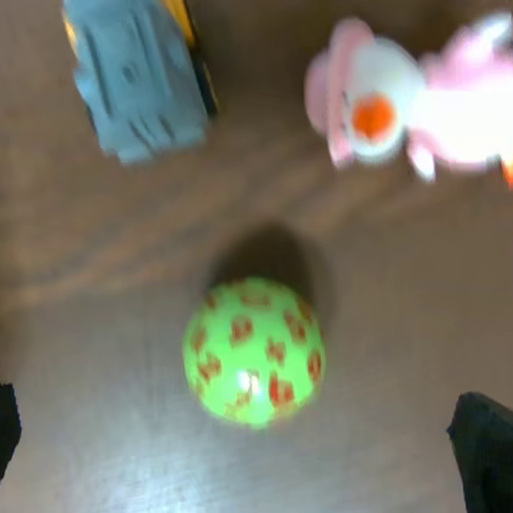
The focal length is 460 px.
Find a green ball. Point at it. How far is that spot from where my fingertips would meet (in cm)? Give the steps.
Where the fingertips would meet: at (229, 424), depth ≈ 9.5 cm
Green ball: at (255, 361), depth ≈ 18.6 cm
Forward = object depth - fingertip depth = 18.6 - 9.5 = 9.1 cm
Right of the fingertips ≈ 1.0 cm
Down from the fingertips ≈ 0.8 cm
Total distance = √(forward² + right² + down²) = √(9.1² + 1.0² + 0.8²) = 9.2 cm
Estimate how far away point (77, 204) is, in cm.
26.0
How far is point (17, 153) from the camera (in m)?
0.263
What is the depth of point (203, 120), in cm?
20.9
